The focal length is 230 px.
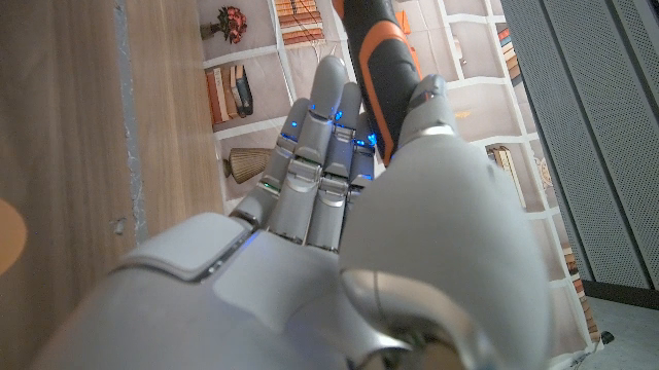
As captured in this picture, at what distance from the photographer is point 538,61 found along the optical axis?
3.985 ft

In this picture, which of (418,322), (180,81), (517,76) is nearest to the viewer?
(418,322)

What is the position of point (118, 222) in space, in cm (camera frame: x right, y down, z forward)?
(-19.0, 2.4, 20.3)

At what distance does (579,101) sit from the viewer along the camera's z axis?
1.080 metres

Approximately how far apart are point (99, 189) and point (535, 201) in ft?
2.823

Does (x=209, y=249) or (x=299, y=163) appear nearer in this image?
(x=209, y=249)

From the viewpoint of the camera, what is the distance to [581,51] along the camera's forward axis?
104.6cm

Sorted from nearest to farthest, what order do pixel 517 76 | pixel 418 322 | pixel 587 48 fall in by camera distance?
pixel 418 322 → pixel 517 76 → pixel 587 48

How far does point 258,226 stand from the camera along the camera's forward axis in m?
0.105

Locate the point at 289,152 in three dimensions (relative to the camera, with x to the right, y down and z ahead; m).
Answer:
(-0.023, -0.020, 0.121)

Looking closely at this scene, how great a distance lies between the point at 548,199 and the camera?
2.066ft

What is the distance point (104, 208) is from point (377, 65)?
0.237m

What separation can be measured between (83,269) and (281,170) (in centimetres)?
17.0

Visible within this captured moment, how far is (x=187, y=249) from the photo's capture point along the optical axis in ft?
0.203

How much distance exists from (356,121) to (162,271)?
108 mm

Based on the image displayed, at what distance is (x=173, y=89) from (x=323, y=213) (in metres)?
0.381

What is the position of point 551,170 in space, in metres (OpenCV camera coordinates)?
(1.174, -0.114, 1.235)

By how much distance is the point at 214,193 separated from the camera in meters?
0.451

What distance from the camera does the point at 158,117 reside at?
299 mm

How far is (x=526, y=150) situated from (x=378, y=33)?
73.2 cm

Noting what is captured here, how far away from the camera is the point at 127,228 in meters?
0.211

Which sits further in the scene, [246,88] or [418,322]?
[246,88]

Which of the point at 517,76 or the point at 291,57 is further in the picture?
the point at 517,76
